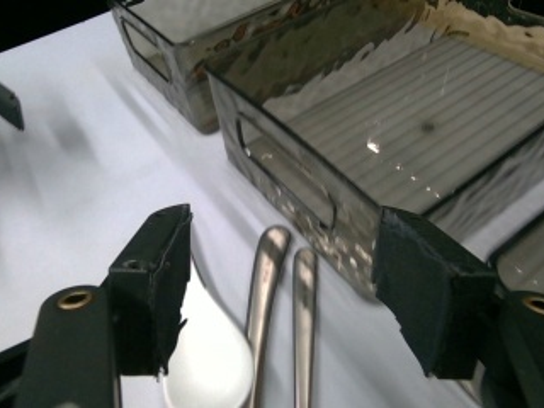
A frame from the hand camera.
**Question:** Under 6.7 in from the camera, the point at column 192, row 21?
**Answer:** no

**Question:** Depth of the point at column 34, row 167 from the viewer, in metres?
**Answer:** The depth is 0.289 m.

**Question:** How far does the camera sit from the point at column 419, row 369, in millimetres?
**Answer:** Estimated at 175 mm.

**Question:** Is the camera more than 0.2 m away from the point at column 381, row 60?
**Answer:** yes

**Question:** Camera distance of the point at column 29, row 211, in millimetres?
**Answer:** Its depth is about 259 mm.

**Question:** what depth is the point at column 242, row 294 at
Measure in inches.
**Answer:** Somewhere near 8.0 in.

